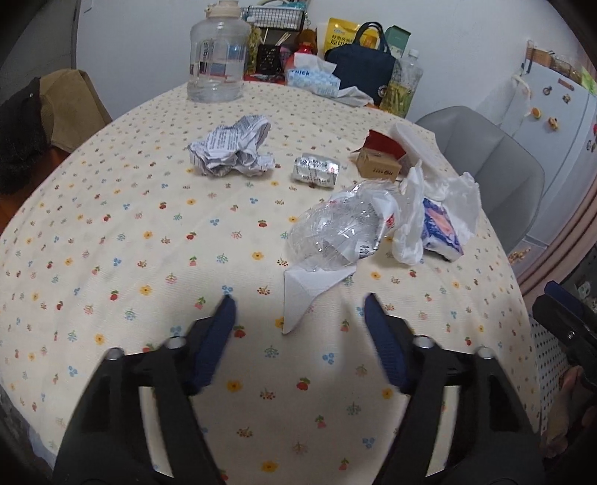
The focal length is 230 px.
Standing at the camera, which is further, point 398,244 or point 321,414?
point 398,244

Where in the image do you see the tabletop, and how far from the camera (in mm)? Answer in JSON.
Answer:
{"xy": [111, 261], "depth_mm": 125}

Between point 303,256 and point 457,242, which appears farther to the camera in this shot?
point 457,242

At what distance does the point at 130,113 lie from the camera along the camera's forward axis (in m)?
0.295

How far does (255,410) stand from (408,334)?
8.4 cm

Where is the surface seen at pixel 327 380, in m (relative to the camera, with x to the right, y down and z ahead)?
(0.016, 0.079, 0.109)

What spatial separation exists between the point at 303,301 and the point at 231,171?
5.89 inches

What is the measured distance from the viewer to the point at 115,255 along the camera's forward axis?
12.9 centimetres

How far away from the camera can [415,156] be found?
0.767 ft

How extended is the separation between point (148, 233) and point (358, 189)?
0.552 feet

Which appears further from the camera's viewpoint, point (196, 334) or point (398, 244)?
point (398, 244)

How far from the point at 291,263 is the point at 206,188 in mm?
108

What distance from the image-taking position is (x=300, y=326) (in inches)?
5.09

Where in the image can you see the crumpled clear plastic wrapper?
(335,231)

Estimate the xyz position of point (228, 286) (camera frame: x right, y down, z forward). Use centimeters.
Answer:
(-4.4, 3.0, 13.7)

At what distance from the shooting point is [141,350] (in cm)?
9.6

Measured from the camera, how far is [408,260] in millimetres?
163

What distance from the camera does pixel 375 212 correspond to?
0.443 feet

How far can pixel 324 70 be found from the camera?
490 millimetres
